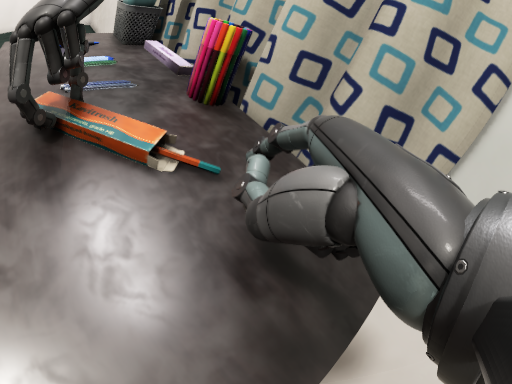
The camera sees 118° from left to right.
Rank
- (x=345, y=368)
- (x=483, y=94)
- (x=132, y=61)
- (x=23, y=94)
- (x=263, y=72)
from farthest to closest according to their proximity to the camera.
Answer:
(x=345, y=368)
(x=132, y=61)
(x=263, y=72)
(x=483, y=94)
(x=23, y=94)

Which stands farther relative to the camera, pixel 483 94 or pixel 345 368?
pixel 345 368

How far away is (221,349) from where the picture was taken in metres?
0.138

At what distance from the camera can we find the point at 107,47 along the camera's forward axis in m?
0.449

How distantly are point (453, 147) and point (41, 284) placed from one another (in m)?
0.419

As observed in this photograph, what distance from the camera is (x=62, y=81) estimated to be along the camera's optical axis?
171mm

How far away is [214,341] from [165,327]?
3.3 centimetres

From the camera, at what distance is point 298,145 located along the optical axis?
0.163 metres

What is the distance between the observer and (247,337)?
15.1 centimetres

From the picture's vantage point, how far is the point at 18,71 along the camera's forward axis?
5.19 inches

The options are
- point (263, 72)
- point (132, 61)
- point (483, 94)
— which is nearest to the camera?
point (483, 94)

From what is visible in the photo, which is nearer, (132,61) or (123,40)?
(132,61)

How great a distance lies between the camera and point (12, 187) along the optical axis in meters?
0.144

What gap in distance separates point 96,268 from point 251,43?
16.53 inches

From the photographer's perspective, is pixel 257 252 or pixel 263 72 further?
pixel 263 72

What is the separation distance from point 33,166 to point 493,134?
0.558m

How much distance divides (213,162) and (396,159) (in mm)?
224

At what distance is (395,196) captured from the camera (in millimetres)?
66

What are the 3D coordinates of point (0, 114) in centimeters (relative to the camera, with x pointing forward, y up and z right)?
(18.6, 9.9, -32.7)

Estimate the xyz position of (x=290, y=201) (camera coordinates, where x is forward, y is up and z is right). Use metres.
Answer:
(0.098, -0.004, 0.014)

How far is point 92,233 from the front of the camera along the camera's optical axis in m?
0.158

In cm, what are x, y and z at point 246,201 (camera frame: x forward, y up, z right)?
(15.6, -0.6, -0.6)

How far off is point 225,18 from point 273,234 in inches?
20.05
